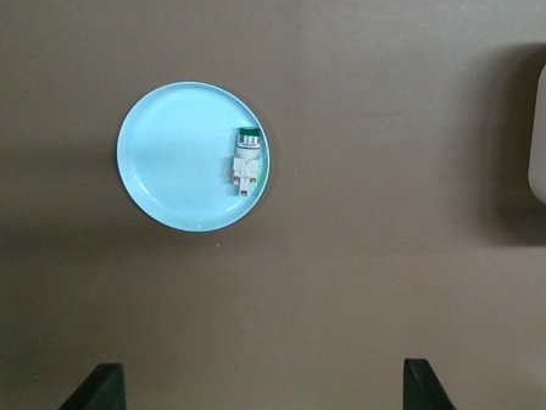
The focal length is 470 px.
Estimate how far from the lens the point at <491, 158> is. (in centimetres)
The point at <491, 158> sits about 57.9 cm away.
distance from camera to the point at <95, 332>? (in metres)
That's 0.675 m.
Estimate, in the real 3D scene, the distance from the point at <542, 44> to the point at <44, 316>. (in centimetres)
Straight line: 73.5 cm.
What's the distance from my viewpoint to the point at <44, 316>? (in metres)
About 0.670 m.
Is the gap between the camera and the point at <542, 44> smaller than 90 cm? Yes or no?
Yes
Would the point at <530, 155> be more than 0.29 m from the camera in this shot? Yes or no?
Yes
